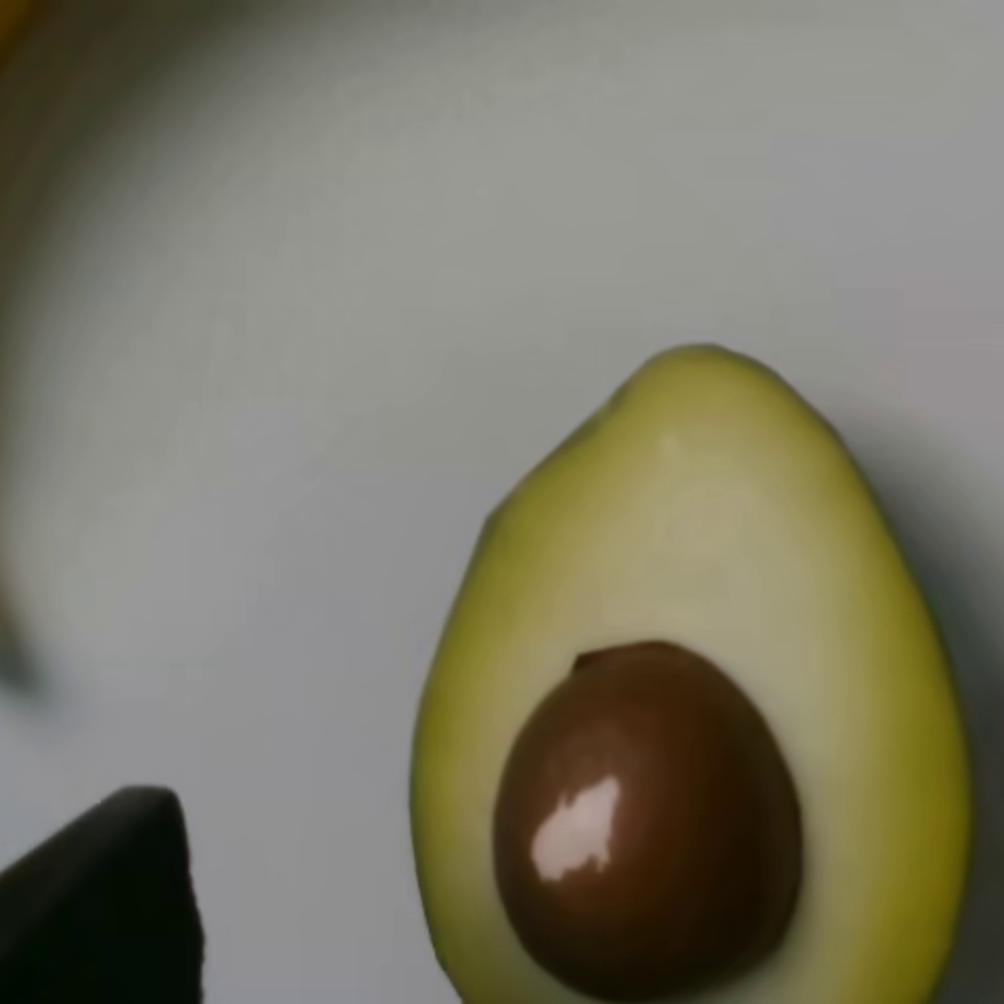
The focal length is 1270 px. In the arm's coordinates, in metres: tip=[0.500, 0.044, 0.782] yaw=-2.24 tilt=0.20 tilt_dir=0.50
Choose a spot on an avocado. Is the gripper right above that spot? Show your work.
Avocado: pixel (689, 785)
Spot straight below the gripper: (689, 724)
Gap right in the picture ≈ 0.000 m
Gap up in the picture ≈ -0.005 m
Picture right, in the arm's axes = (cos(yaw), sin(yaw)) = (cos(-2.24), sin(-2.24)) = (-0.620, -0.784)
Picture up, in the arm's axes = (-sin(yaw), cos(yaw)) = (0.784, -0.620)
Move = gap right × picture right + gap up × picture up = 0.000 × (-0.620, -0.784) + (-0.005) × (0.784, -0.620) = (-0.004, 0.003) m
New position = tip + move = (0.500, 0.044) + (-0.004, 0.003) = (0.496, 0.047) m
Length of the move = √((-0.004)² + 0.003²) = 0.005 m
Lined up (within 0.02 m)? 0.005 < 0.02, so yes
